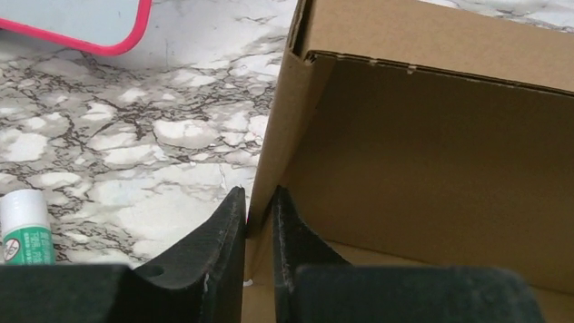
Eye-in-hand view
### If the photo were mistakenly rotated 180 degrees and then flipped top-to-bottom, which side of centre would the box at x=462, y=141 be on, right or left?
left

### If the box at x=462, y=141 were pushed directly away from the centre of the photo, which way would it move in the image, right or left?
right

